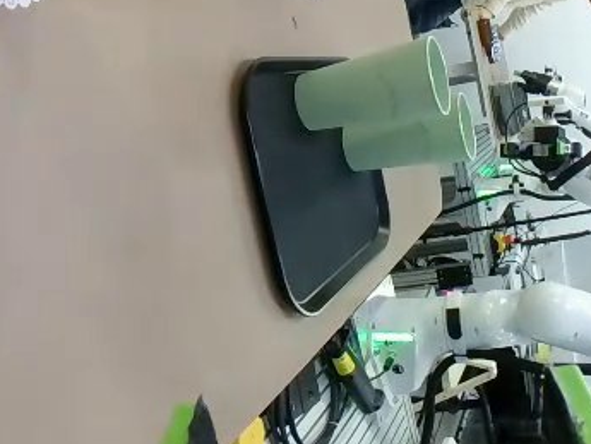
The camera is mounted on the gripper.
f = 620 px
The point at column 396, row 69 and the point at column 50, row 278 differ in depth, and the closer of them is the point at column 50, row 278.
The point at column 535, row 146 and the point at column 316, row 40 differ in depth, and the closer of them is the point at column 316, row 40.
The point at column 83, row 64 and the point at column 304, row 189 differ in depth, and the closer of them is the point at column 83, row 64.
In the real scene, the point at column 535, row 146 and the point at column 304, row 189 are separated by 23.5 in, point to point.
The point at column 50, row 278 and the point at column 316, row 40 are 20.0 in apart.
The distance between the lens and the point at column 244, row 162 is 22.1 in.
